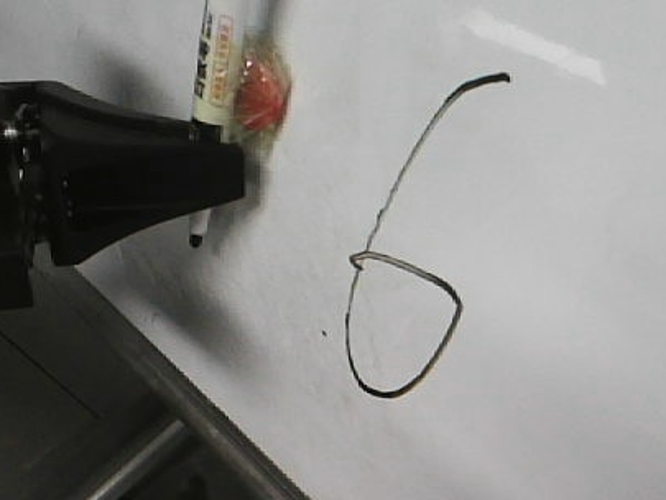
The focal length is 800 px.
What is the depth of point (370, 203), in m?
0.296
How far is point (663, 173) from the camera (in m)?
0.217
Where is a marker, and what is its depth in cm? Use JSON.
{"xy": [211, 102], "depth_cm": 30.9}
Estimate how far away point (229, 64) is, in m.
0.306
